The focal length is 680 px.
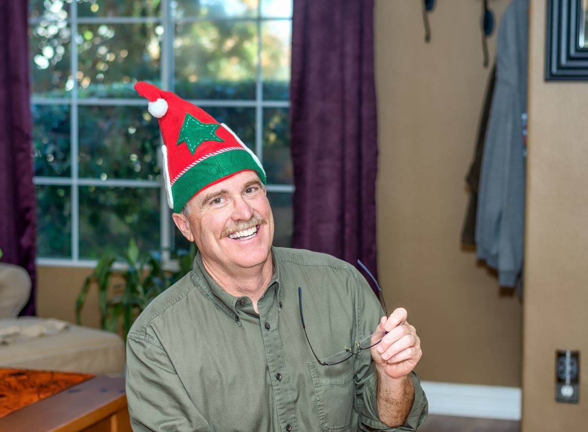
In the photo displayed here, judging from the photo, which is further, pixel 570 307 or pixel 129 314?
pixel 129 314

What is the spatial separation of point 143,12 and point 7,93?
0.81 meters

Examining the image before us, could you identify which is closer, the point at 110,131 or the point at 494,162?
the point at 494,162

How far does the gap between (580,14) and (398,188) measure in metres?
1.26

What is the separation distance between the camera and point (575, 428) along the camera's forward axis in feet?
7.80

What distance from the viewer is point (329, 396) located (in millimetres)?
1514

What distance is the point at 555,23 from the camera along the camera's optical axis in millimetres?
2270

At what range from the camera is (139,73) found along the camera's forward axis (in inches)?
141

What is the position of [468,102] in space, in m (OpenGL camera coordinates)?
(0.82, 0.53, -3.19)

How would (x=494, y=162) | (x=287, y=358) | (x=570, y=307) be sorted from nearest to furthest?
(x=287, y=358), (x=570, y=307), (x=494, y=162)

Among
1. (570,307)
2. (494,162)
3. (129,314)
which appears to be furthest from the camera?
(129,314)

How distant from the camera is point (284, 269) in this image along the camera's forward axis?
1.65 metres

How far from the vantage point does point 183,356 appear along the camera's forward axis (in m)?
1.43

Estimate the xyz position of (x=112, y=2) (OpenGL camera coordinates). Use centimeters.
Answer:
(-95, 113, -359)

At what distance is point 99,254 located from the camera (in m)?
3.75

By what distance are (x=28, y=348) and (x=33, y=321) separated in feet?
1.46

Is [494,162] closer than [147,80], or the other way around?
[494,162]

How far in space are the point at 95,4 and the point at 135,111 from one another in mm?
603

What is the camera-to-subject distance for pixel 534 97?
7.64ft

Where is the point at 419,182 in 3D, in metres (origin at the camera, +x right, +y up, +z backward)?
(0.60, 0.16, -3.28)

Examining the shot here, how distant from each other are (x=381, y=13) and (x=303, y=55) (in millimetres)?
432

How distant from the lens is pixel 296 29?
314cm

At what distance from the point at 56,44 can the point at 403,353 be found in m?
3.02
